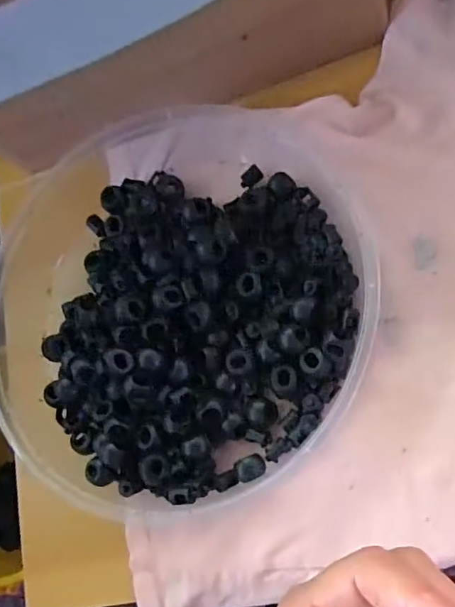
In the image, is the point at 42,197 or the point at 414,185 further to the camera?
the point at 42,197

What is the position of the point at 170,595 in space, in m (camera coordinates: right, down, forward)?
(-0.034, 0.169, 0.284)

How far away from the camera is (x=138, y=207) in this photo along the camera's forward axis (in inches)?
14.13

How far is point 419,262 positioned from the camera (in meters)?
0.29

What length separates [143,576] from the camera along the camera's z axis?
0.956 ft

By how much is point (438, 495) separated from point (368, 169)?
0.624 feet

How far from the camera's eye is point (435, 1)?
33.3cm

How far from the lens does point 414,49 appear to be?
0.33m

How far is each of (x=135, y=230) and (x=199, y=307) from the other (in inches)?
2.93

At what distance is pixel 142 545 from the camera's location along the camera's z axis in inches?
11.76

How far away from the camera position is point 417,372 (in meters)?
0.27

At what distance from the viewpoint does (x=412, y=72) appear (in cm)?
32.4

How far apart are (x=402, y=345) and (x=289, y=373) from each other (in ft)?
0.21

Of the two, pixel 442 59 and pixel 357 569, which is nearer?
pixel 357 569

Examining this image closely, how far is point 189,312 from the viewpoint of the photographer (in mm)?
308

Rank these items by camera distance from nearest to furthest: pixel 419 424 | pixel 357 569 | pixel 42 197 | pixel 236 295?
pixel 357 569 → pixel 419 424 → pixel 236 295 → pixel 42 197

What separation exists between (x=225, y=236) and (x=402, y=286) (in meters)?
0.10

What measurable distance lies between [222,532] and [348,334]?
0.14 m

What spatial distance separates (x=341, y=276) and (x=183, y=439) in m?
0.13

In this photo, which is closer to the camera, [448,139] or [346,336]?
[346,336]

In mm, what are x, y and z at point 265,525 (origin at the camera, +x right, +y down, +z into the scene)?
(21, 125, 278)

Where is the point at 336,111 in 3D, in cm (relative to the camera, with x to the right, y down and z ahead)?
(6.7, -11.2, 32.9)

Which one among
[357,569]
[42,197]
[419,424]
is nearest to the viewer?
[357,569]
